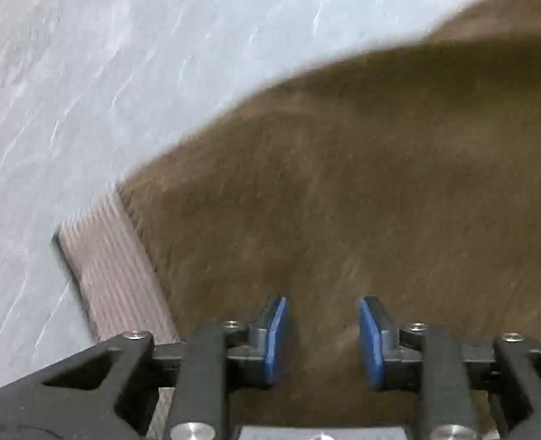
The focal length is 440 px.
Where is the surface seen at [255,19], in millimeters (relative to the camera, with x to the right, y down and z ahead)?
(-13, -136, 277)

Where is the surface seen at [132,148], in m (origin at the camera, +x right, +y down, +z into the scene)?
(-0.084, -0.042, 0.253)

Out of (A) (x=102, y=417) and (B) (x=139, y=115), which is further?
(B) (x=139, y=115)

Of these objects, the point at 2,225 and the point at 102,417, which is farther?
the point at 2,225

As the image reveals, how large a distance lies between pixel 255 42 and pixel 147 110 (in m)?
0.082

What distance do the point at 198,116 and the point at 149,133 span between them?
3.2 cm

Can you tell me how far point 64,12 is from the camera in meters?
0.316

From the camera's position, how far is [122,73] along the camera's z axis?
0.907ft

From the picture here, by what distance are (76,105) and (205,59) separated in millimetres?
96

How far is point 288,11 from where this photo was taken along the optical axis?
0.904 feet

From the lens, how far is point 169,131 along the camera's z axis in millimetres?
254

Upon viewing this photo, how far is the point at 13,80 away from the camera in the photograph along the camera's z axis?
296mm

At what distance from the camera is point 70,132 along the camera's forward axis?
0.871ft

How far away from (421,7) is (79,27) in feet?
0.862

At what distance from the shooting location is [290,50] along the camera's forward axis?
0.866 feet

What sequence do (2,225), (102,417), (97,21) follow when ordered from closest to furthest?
(102,417)
(2,225)
(97,21)

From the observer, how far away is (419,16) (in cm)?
26.2
